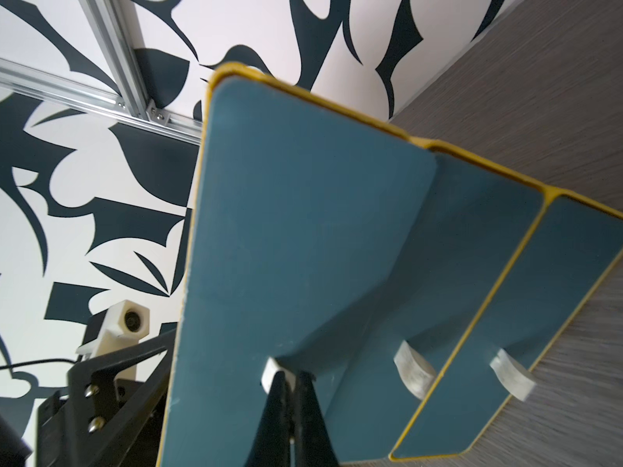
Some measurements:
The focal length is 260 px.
Prompt: Let me check the distance from the top drawer at (302, 226) to point (506, 270).
Response: 4.2 inches.

Prompt: Let me check the distance from point (282, 398) to point (13, 97).
Response: 26.3 inches.

Prompt: Let me check the distance from point (295, 151) to point (463, 378).
Response: 6.4 inches.

Prompt: Let me check the distance from point (39, 138) to point (215, 136).
Response: 23.4 inches.

Prompt: Need depth of the top drawer at (302, 226) from the camera.
Response: 3.2 inches.

Prompt: Please tell me the depth of point (215, 136) as seen from the camera.
Response: 2.6 inches.

Prompt: Let me know the depth of point (39, 138).
Response: 17.1 inches.

Prompt: Okay, point (282, 398) versus point (463, 378): which one's closer to the camera?
Response: Point (282, 398).

